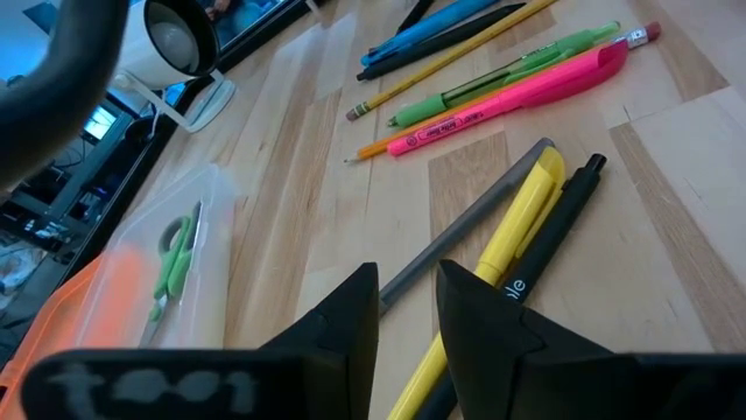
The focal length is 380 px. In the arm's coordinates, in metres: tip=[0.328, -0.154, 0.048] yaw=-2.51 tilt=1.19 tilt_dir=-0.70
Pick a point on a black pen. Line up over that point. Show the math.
Black pen: at (548, 238)
Going straight down, the gripper lands at: (480, 353)
Offset right in the picture ≈ 0.038 m
Offset up in the picture ≈ 0.034 m
Picture right, in the arm's axes = (cos(yaw), sin(yaw)) = (cos(-2.51), sin(-2.51)) = (-0.807, -0.590)
Picture up, in the arm's axes = (-sin(yaw), cos(yaw)) = (0.590, -0.807)
Move = offset right × picture right + offset up × picture up = 0.038 × (-0.807, -0.590) + 0.034 × (0.590, -0.807) = (-0.011, -0.050) m
Target = tip + move = (0.328, -0.154) + (-0.011, -0.050) = (0.317, -0.204) m
Distance to move = √((-0.011)² + (-0.050)²) = 0.051 m
Lined up to begin with (within 0.02 m)? 0.051 ≥ 0.02, so no
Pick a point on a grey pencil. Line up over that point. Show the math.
Grey pencil: at (467, 222)
Going straight down, the gripper lands at: (480, 353)
Offset right in the picture ≈ 0.008 m, after correcting for the viewing angle (in raw pixels, the point is left of the landing spot)
Offset up in the picture ≈ 0.060 m
Picture right, in the arm's axes = (cos(yaw), sin(yaw)) = (cos(-2.51), sin(-2.51)) = (-0.807, -0.590)
Picture up, in the arm's axes = (-sin(yaw), cos(yaw)) = (0.590, -0.807)
Move = offset right × picture right + offset up × picture up = 0.008 × (-0.807, -0.590) + 0.060 × (0.590, -0.807) = (0.029, -0.053) m
Target = tip + move = (0.328, -0.154) + (0.029, -0.053) = (0.357, -0.207) m
Distance to move = √(0.029² + (-0.053)²) = 0.060 m
Lined up to begin with (within 0.02 m)? 0.060 ≥ 0.02, so no
